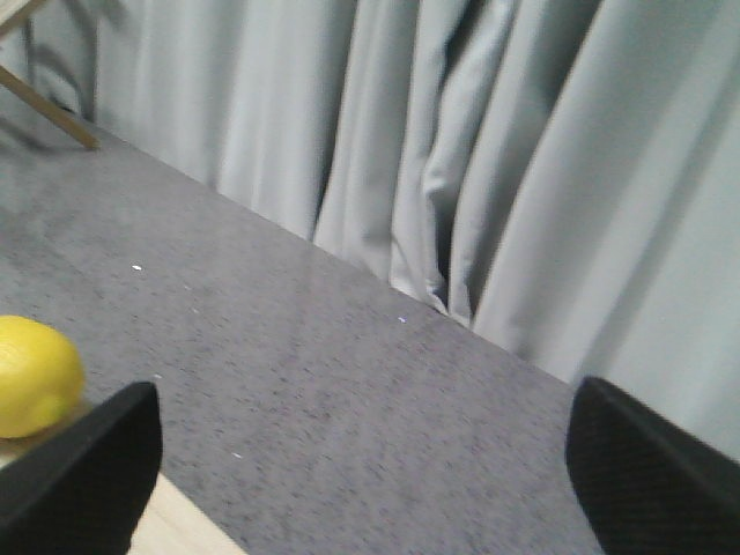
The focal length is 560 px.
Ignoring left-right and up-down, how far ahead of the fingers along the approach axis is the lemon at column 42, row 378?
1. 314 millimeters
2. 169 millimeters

2. 169 millimeters

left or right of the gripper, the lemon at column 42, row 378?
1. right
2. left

2. left

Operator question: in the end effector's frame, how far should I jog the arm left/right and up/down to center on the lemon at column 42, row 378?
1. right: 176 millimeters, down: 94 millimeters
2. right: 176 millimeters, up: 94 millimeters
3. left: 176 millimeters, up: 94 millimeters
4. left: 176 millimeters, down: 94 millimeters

4. left: 176 millimeters, down: 94 millimeters

